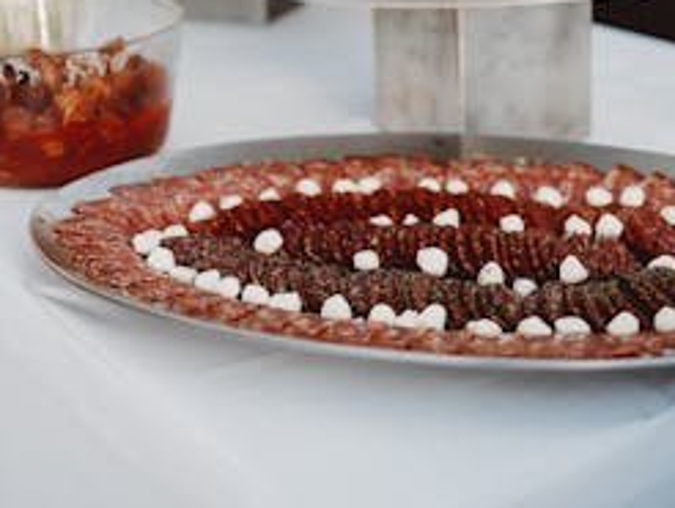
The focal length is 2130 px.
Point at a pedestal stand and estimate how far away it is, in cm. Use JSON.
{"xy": [484, 70], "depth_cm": 178.3}
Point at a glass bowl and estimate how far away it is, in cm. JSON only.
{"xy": [48, 81], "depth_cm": 166.5}
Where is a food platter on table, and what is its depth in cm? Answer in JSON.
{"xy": [541, 243], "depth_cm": 148.7}
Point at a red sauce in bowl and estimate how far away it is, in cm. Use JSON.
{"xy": [50, 116], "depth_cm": 166.9}
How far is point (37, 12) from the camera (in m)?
1.830
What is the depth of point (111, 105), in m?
1.695
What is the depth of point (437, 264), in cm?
147.0
